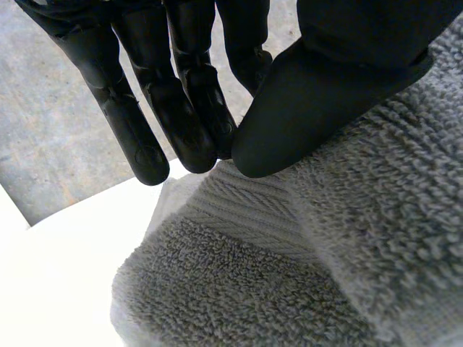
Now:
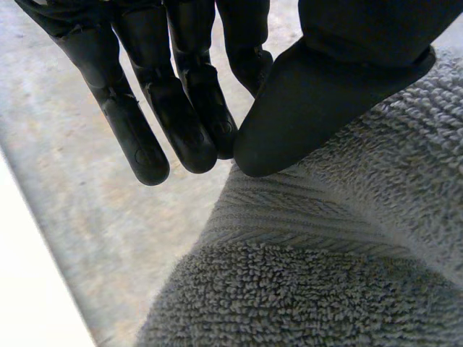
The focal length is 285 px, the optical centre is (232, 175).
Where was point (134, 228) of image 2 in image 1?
[26, 31]
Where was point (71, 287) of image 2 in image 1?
out of view
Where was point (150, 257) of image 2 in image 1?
[49, 71]
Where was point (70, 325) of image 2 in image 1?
out of view
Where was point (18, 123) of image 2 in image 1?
out of view
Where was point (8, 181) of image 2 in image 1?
out of view
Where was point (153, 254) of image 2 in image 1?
[54, 69]
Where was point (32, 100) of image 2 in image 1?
out of view
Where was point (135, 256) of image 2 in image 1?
[30, 67]
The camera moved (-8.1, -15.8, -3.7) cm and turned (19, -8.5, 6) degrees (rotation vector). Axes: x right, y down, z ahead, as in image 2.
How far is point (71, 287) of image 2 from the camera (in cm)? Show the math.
Same point in image 1: out of view, so can't triangulate
Depth ~ 61.1 cm
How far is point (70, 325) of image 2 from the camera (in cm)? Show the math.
Same point in image 1: out of view, so can't triangulate
Depth ~ 57.4 cm
